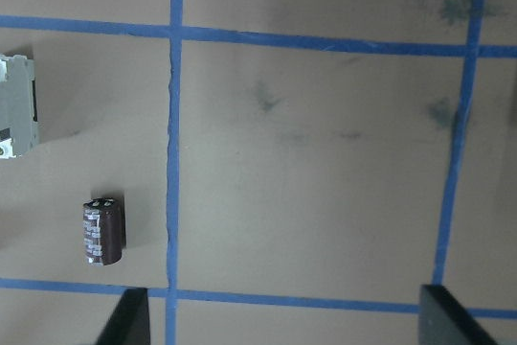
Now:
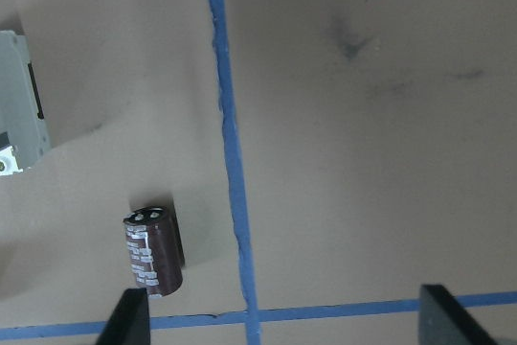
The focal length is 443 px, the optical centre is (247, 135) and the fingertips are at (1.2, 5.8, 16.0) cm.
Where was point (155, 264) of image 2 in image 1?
[102, 240]
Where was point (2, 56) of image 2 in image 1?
[15, 74]
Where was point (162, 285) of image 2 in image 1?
[105, 256]
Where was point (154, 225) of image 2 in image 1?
[106, 211]
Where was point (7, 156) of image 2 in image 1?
[6, 145]
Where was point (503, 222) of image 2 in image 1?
[366, 247]
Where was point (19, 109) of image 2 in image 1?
[21, 113]
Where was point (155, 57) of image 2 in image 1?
[126, 89]
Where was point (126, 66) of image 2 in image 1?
[104, 93]
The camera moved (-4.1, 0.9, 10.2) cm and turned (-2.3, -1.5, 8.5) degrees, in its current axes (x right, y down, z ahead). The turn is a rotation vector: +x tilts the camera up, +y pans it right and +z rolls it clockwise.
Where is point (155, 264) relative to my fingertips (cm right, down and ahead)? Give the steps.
Match in image 1: (102, 240)
Lens distortion: small
With the camera's turn undone = (102, 240) rotated by (2.3, 1.5, -8.5) degrees = (131, 240)
Shift in x = 131 - 155 = -24 px
Pixels from centre = 131 - 247 = -116 px
Depth = (focal length · move right - pixels from centre · move ahead) / shift = (443 · (-4.1) - (-116) · 10.2) / (-24) = (-1816.3 - (-1183.2)) / (-24) = -633.1 / (-24) = 26.4 cm
Right of the camera = (x - centre x) · depth / focal length = (155 - 247) · 26.4 / 443 = -5.5 cm
Down from the camera = (y - centre y) · depth / focal length = (264 - 135) · 26.4 / 443 = 7.7 cm
Offset = (right, down, depth) - fingertips = (-5.5, 7.7, 26.4) - (1.2, 5.8, 16.0) = (-6.7, 1.9, 10.4) cm
Would the fingertips close on that exact spot? no
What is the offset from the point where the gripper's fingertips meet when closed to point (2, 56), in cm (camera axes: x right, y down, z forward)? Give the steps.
Match in image 1: (15, 74)
Lens distortion: small
With the camera's turn undone = (15, 74) rotated by (2.3, 1.5, -8.5) degrees = (21, 91)
Shift in y = 91 - 56 = 35 px
Pixels from centre = 91 - 135 = -44 px
Depth = (focal length · move down - pixels from centre · move ahead) / shift = (443 · 0.9 - (-44) · 10.2) / 35 = (398.7 - (-448.8)) / 35 = 847.5 / 35 = 24.2 cm
Right of the camera = (x - centre x) · depth / focal length = (2 - 247) · 24.2 / 443 = -13.4 cm
Down from the camera = (y - centre y) · depth / focal length = (56 - 135) · 24.2 / 443 = -4.3 cm
Offset = (right, down, depth) - fingertips = (-13.4, -4.3, 24.2) - (1.2, 5.8, 16.0) = (-14.6, -10.1, 8.2) cm
Would the fingertips close on that exact spot? no
